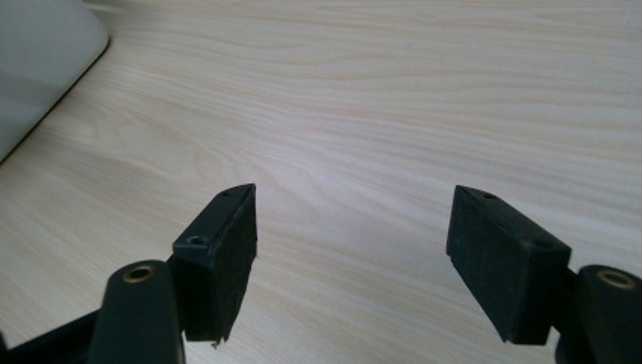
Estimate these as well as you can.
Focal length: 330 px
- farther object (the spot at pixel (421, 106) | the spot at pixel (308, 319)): The spot at pixel (421, 106).
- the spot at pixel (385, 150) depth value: 21 centimeters.
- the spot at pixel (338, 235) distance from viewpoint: 20 centimeters.
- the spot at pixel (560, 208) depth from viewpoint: 17 centimeters.
